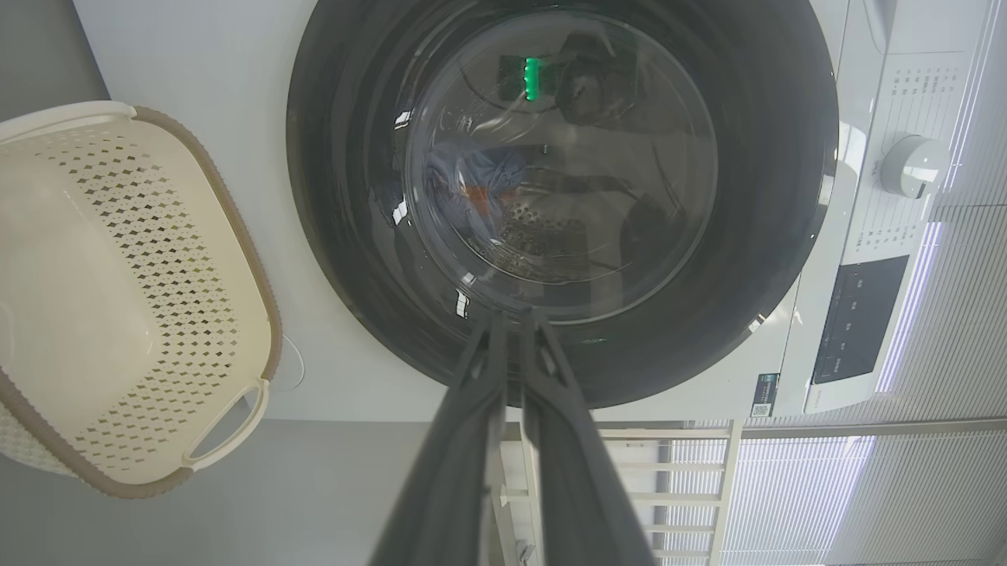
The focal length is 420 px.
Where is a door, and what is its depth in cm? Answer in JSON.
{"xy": [749, 159], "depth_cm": 36.7}
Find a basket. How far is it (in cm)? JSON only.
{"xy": [143, 228], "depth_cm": 42.4}
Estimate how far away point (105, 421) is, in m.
0.39
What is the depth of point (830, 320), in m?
0.45
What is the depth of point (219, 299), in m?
0.46
